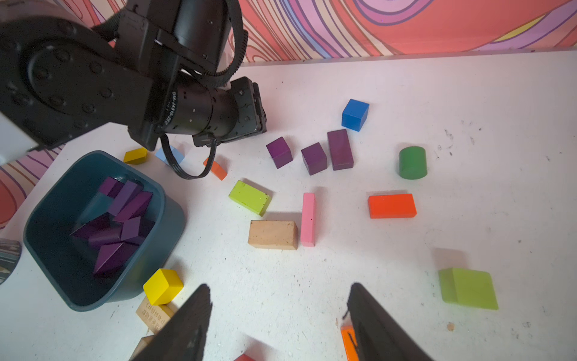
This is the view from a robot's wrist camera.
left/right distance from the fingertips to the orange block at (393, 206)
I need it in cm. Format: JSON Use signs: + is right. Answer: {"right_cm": 14.4}
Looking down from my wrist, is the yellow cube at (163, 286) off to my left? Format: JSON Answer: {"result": true}
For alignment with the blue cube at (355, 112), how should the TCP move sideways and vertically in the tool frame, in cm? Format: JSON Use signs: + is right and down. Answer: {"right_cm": 11.6, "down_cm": -3.7}
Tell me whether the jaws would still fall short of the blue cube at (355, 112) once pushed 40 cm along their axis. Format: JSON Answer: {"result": false}
